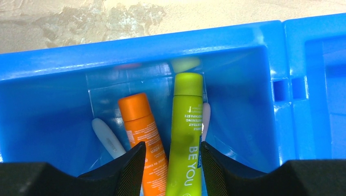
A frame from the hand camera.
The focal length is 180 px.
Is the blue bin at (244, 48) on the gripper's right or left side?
right

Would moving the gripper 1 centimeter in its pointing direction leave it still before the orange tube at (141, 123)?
yes

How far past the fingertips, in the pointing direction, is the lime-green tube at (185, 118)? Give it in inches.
about 1 inch

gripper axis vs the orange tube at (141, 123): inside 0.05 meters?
yes

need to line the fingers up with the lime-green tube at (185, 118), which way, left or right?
right

